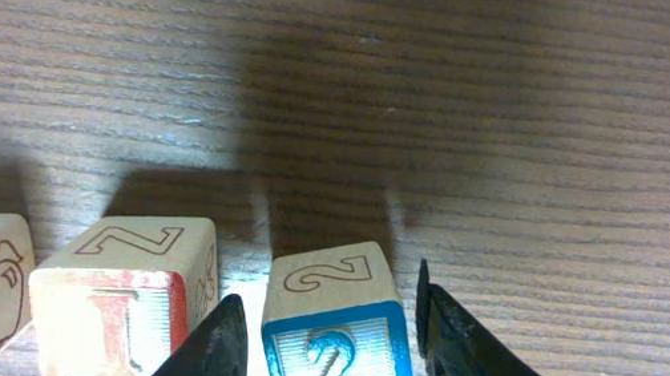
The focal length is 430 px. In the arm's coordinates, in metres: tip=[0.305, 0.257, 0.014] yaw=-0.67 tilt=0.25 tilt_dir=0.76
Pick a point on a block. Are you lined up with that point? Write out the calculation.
Block: pixel (335, 335)
Spot straight below the gripper: (323, 330)
Gap right in the picture ≈ 0.002 m
Gap up in the picture ≈ 0.003 m
Picture right, in the arm's axes = (cos(yaw), sin(yaw)) = (cos(-0.67), sin(-0.67)) = (0.784, -0.621)
Picture up, in the arm's axes = (-sin(yaw), cos(yaw)) = (0.621, 0.784)
Move = gap right × picture right + gap up × picture up = 0.002 × (0.784, -0.621) + 0.003 × (0.621, 0.784) = (0.003, 0.001) m
Target = tip + move = (0.305, 0.257) + (0.003, 0.001) = (0.308, 0.258) m
Length of the move = √(0.003² + 0.001²) = 0.003 m
Lined up (within 0.02 m)? 0.003 < 0.02, so yes
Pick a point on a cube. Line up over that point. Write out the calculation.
Cube: pixel (125, 287)
Spot straight below the gripper: (323, 330)
Gap right in the picture ≈ -0.039 m
Gap up in the picture ≈ 0.014 m
Picture right, in the arm's axes = (cos(yaw), sin(yaw)) = (cos(-0.67), sin(-0.67)) = (0.784, -0.621)
Picture up, in the arm's axes = (-sin(yaw), cos(yaw)) = (0.621, 0.784)
Move = gap right × picture right + gap up × picture up = -0.039 × (0.784, -0.621) + 0.014 × (0.621, 0.784) = (-0.022, 0.035) m
Target = tip + move = (0.305, 0.257) + (-0.022, 0.035) = (0.283, 0.292) m
Length of the move = √((-0.022)² + 0.035²) = 0.041 m
Already lined up (within 0.02 m)? 0.041 ≥ 0.02, so no
